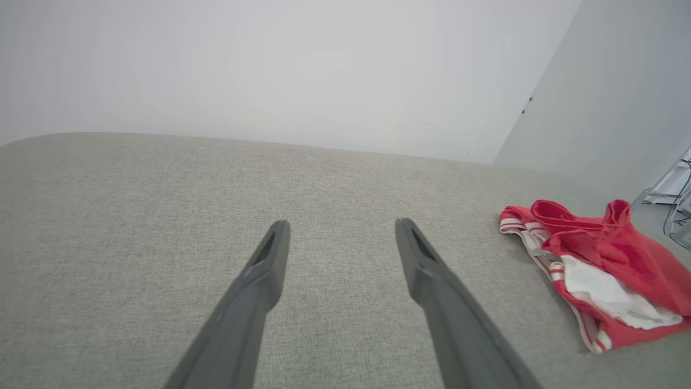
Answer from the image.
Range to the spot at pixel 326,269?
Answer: The depth is 22.4 centimetres.
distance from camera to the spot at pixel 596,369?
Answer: The camera is 20.3 centimetres from the spot at pixel 596,369.
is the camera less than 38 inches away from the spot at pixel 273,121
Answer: yes
